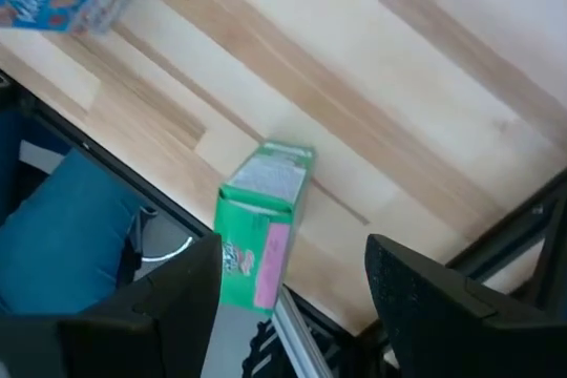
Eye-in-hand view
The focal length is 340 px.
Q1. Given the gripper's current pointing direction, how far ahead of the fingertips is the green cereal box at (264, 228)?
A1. 6.6 centimeters.

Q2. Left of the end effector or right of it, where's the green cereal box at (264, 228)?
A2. Left.

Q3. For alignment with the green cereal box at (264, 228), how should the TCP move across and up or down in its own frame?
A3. 1.1 centimeters to the left / 2.6 centimeters down.

